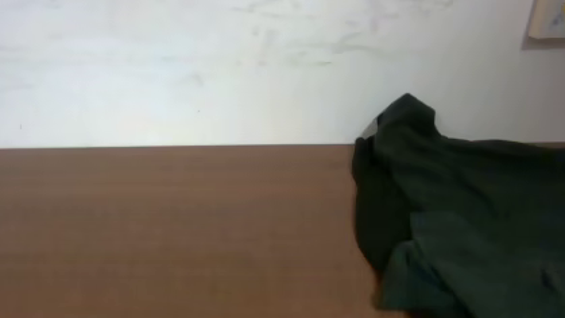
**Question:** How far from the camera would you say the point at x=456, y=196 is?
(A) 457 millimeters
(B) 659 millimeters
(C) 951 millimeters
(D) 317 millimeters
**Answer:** A

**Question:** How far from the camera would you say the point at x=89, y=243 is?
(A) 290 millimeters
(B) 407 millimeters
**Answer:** B

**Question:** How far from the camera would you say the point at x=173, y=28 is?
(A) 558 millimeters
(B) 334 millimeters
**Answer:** A

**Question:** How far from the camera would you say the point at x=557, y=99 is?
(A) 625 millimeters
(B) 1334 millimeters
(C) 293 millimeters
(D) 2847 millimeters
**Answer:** A

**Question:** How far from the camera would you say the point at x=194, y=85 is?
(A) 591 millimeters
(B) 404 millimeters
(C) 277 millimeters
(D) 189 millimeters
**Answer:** A

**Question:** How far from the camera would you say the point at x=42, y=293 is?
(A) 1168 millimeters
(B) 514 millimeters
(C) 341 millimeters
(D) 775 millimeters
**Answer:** C

